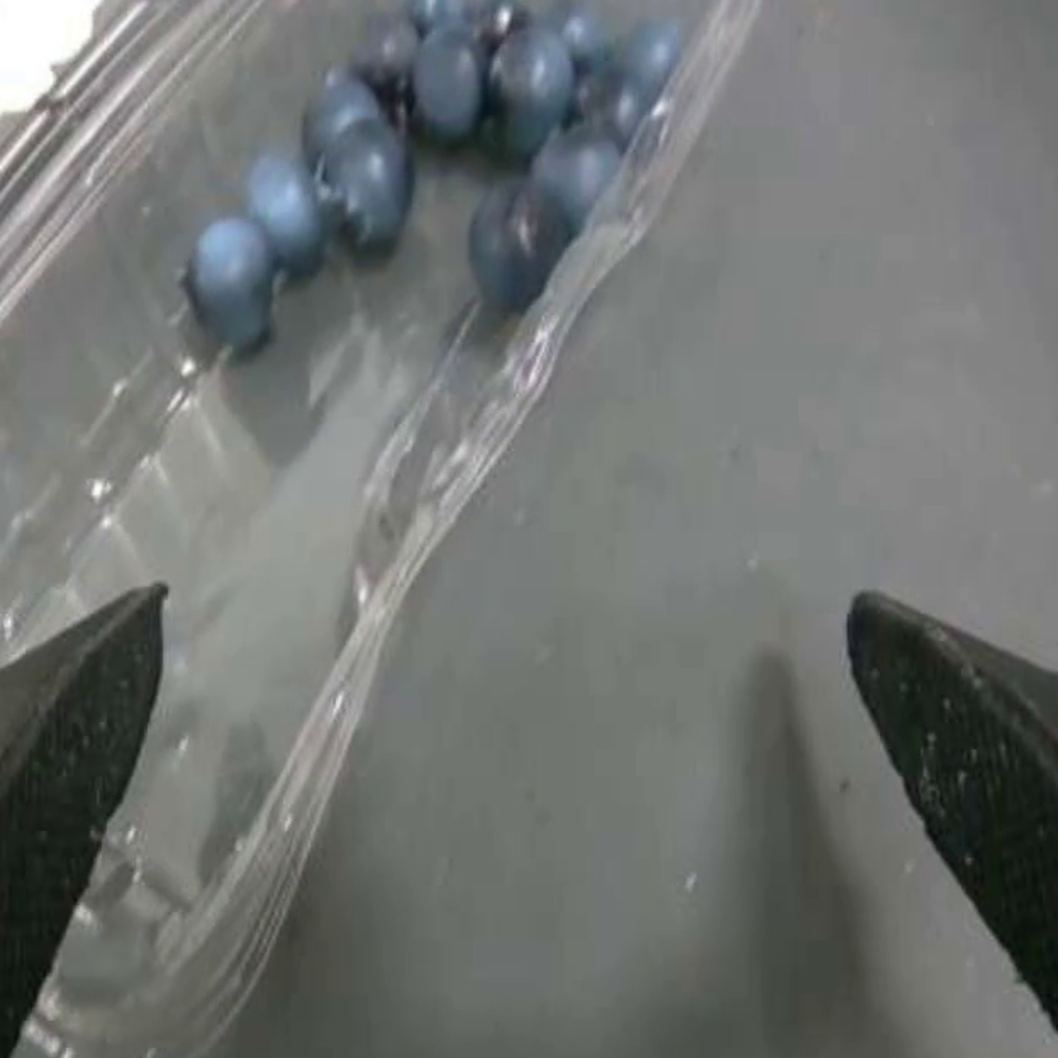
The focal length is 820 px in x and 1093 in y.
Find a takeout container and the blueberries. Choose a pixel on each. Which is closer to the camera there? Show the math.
Takeout container: at (180, 473), depth ≈ 16.8 cm
Blueberries: at (434, 116), depth ≈ 19.0 cm
Comparison: 16.8 < 19.0
Closer: takeout container
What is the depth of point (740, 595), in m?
0.145
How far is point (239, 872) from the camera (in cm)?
13.1
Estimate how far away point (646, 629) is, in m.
0.143
